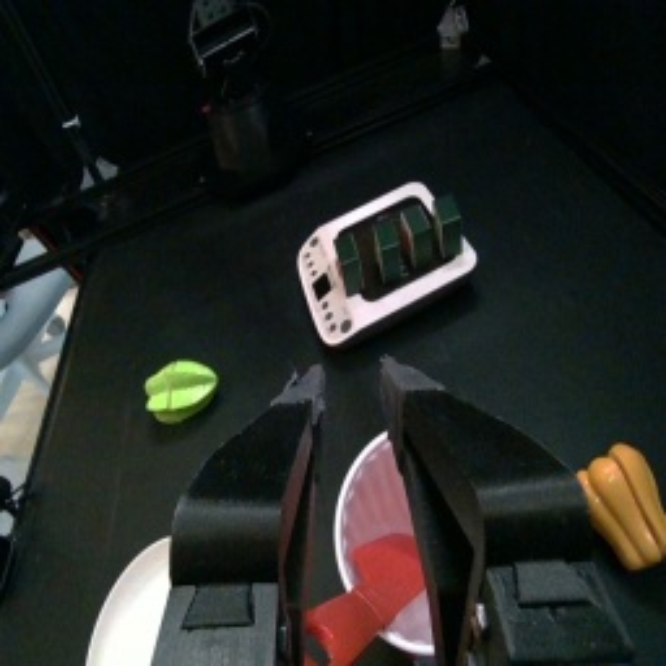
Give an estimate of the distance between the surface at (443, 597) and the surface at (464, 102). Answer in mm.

747 mm

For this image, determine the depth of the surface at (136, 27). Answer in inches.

31.4 in

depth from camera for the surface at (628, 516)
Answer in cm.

26.7 cm

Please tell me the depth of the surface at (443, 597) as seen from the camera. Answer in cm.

10.1 cm

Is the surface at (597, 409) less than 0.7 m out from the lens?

yes

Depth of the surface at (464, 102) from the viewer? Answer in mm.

723 mm

